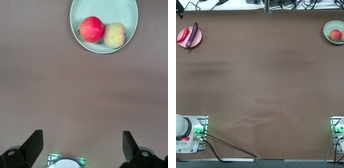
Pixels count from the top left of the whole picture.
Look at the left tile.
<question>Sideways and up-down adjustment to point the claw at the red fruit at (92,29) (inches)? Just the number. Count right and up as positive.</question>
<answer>[0.4, 7.9]</answer>
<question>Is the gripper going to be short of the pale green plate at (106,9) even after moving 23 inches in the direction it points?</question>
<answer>No</answer>
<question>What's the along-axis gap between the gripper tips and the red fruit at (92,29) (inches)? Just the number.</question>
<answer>10.9</answer>
